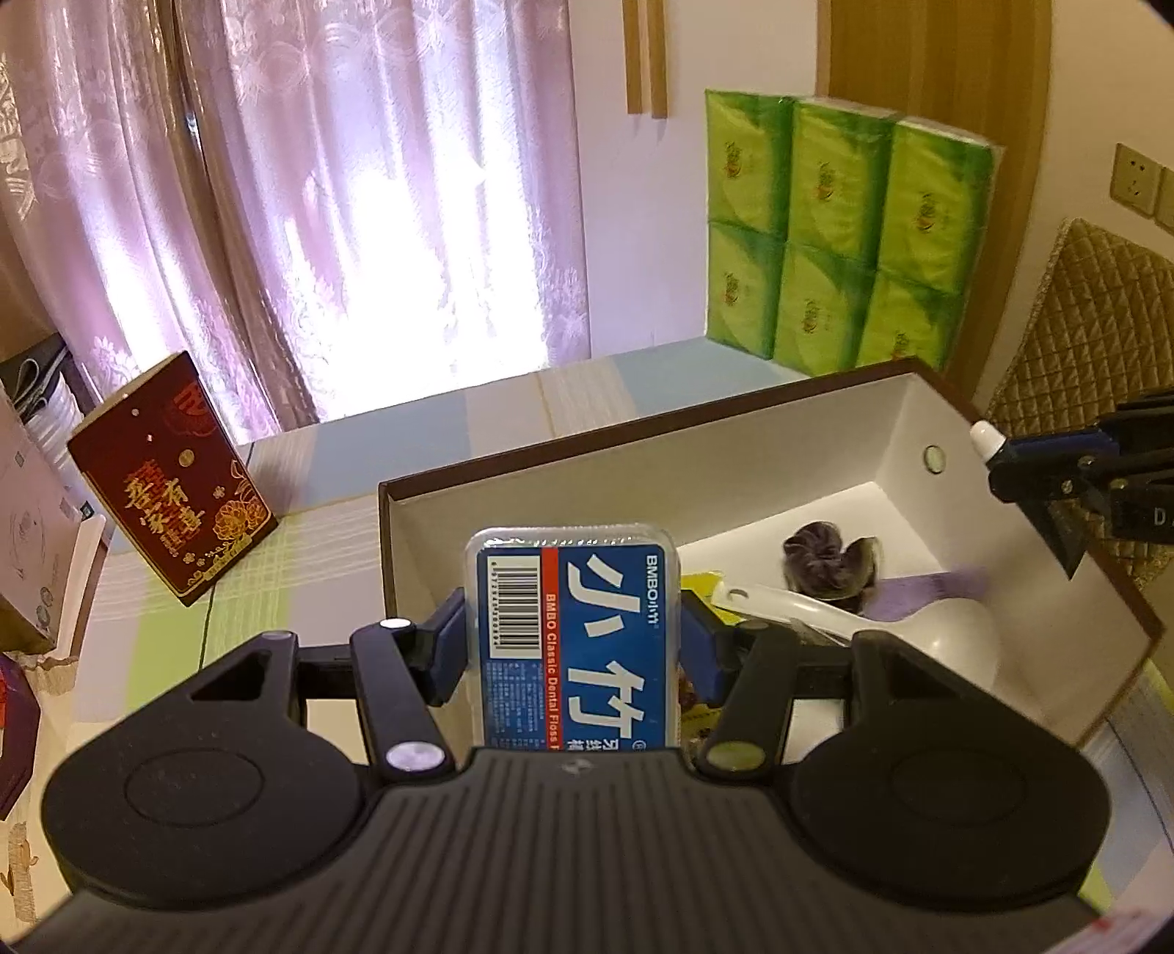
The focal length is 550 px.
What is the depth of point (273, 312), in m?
1.086
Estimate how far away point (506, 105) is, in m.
1.002
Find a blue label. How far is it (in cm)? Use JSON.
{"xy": [572, 624], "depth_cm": 12.9}
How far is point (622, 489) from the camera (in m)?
0.300
